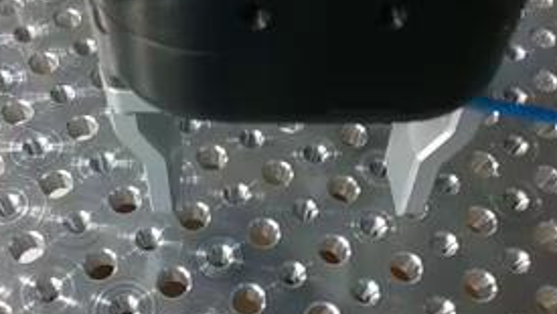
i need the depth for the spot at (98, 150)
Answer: 179 mm
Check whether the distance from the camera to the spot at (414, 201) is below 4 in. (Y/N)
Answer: N
